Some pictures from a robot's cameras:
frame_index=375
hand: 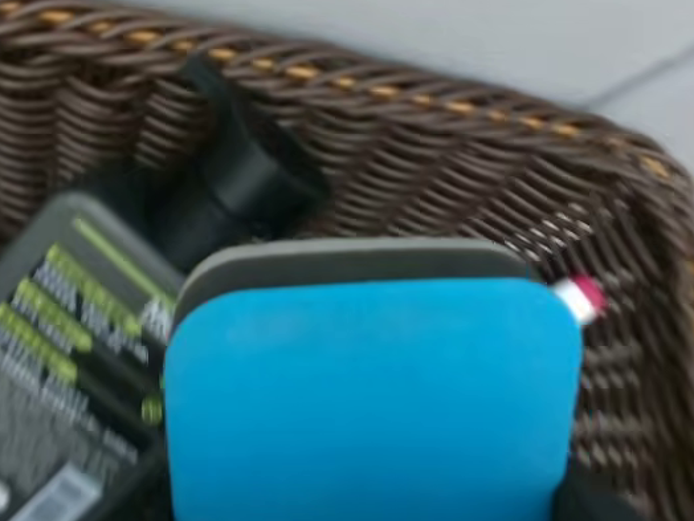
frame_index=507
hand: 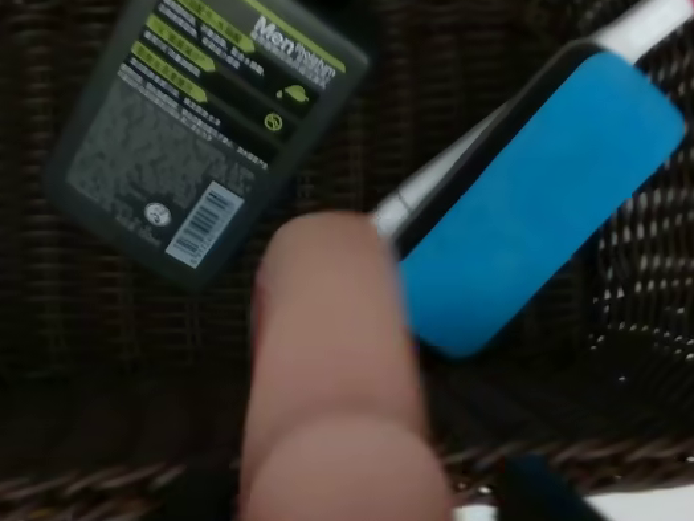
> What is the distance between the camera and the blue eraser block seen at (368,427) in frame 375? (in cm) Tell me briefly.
10.1 cm from the camera.
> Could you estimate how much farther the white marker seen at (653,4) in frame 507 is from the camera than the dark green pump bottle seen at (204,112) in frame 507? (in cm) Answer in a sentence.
The gap is 4.6 cm.
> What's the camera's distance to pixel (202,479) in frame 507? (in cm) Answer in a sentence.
I'd estimate 10.9 cm.
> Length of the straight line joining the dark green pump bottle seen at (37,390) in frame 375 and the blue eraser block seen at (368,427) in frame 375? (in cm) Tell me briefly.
Close to 11.0 cm.
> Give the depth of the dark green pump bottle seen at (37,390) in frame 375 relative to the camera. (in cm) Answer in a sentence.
I'd estimate 18.3 cm.
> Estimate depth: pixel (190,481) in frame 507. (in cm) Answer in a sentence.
That's 10.8 cm.
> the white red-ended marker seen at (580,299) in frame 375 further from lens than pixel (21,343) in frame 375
yes
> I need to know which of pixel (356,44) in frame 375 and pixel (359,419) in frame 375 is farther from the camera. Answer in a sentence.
I think pixel (356,44) in frame 375.
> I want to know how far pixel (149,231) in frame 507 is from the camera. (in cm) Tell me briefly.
23.6 cm or so.
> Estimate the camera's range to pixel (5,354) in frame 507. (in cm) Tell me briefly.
27.1 cm, roughly.
